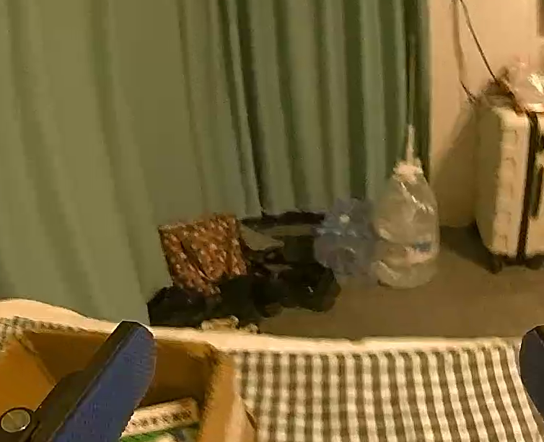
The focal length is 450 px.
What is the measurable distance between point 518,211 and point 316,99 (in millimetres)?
1026

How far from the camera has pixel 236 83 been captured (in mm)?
1976

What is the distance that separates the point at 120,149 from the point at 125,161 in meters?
0.045

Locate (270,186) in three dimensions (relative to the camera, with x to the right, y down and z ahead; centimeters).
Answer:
(-0.6, -16.9, 218.2)

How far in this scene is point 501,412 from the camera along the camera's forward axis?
0.385 m

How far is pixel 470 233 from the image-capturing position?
1.911 metres

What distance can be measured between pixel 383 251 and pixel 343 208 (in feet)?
1.052

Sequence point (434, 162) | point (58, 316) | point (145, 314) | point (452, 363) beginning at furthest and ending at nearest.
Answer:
point (434, 162), point (145, 314), point (58, 316), point (452, 363)

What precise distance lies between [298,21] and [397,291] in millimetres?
1239

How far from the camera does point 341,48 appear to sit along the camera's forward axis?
1.867m

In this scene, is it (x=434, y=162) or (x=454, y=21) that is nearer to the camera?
(x=454, y=21)

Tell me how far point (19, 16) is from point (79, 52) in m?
0.229

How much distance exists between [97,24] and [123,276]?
725 millimetres

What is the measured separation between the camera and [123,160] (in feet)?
4.269

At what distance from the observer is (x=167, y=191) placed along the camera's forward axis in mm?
1641

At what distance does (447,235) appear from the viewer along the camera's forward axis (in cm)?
192.1

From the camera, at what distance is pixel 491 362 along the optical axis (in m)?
0.442

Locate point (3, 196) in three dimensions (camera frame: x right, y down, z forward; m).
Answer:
(-0.583, -0.045, 0.833)

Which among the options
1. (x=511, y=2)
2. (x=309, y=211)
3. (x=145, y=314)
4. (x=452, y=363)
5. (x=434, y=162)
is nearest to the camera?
(x=452, y=363)

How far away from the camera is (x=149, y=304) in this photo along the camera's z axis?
1.485 meters

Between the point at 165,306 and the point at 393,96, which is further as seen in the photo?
the point at 393,96

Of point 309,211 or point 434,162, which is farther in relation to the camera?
point 309,211

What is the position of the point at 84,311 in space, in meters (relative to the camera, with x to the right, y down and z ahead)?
(-0.495, 0.236, 1.078)
